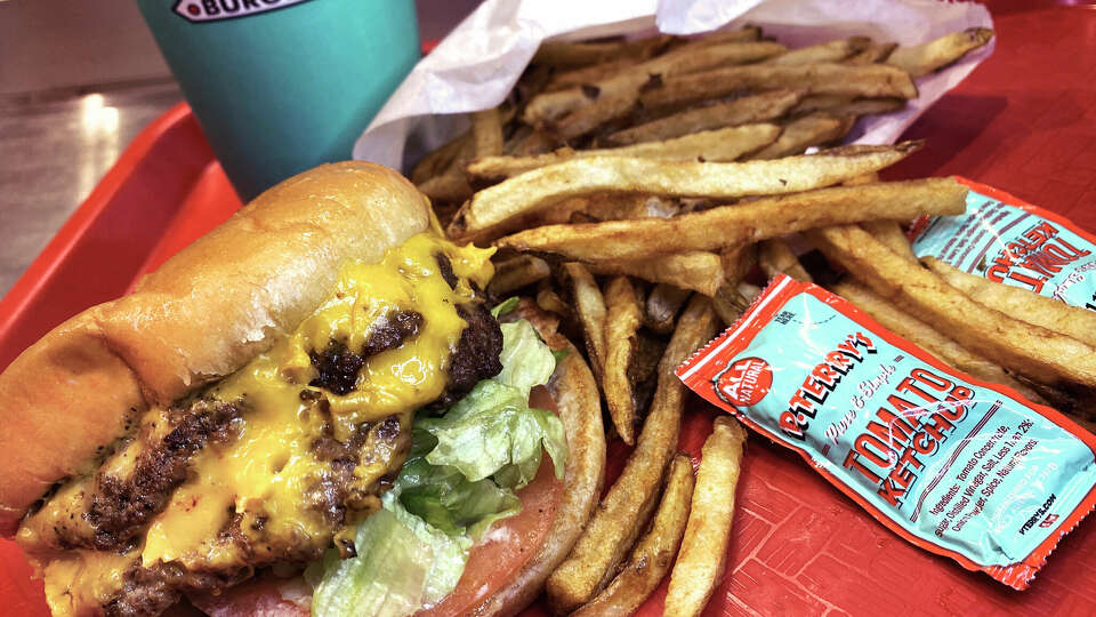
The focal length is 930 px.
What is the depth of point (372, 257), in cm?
19.0
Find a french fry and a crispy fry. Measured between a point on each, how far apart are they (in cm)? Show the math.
French fry: at (663, 179), depth ≈ 21.6 cm
Crispy fry: at (744, 219), depth ≈ 21.2 cm
Gap across the image ≈ 2.0 cm
Depth gap = 21.6 − 21.2 = 0.4 cm
Distance = √(gap across the image² + depth gap²) = √(2.0² + 0.4²) = 2.0 cm
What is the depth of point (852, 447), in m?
0.198
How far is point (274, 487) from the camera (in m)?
0.168
